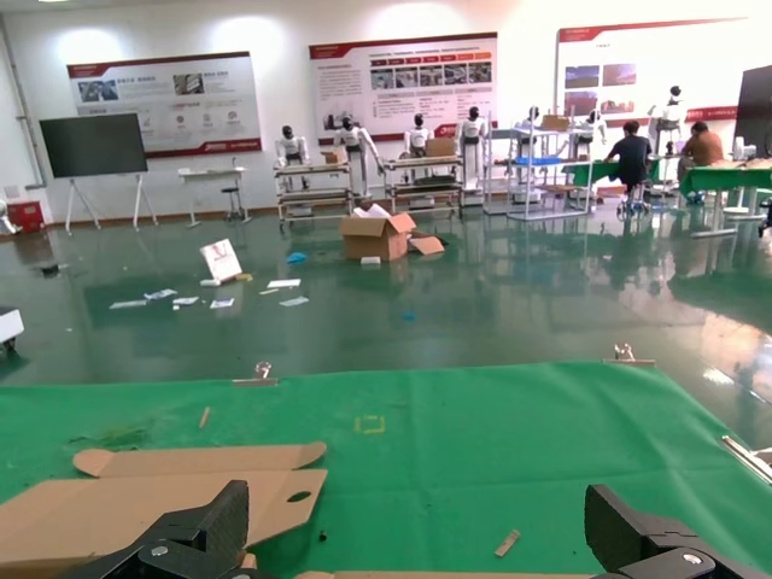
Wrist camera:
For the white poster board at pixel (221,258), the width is 0.263 m.
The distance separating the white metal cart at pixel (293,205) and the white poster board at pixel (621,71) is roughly 4.860 m.
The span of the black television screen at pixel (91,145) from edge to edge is 0.777 m.
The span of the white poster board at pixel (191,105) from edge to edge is 1.272 m.
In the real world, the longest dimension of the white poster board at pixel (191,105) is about 2.378 m.
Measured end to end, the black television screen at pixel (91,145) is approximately 1.222 m.
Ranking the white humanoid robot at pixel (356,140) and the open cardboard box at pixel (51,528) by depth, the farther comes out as the white humanoid robot.
